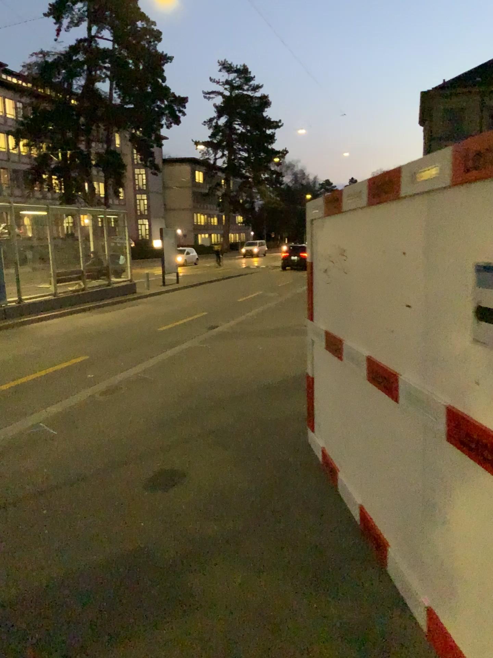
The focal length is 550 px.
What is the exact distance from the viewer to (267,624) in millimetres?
2570

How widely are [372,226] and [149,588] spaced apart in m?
2.29

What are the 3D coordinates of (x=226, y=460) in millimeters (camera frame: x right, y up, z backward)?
(-161, -1141, -4500)

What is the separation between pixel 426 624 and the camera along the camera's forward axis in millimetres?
2443

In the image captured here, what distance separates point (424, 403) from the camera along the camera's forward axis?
2.42m

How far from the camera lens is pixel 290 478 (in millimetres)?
4141

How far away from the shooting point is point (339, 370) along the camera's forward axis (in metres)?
3.81

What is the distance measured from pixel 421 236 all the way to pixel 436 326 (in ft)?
1.32

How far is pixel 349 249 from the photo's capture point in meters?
3.49

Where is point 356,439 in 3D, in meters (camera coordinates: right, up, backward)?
(0.71, -0.75, -3.47)

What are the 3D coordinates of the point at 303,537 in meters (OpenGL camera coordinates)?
(0.35, -1.30, -3.31)

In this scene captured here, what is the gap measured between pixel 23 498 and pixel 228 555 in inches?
65.7

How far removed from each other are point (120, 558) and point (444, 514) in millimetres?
1895

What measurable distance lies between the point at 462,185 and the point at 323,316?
2138 millimetres

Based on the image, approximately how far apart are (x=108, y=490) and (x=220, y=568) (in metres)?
1.30

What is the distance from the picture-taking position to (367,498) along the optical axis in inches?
129

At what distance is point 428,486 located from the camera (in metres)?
2.39

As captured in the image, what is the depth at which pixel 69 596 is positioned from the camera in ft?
9.31
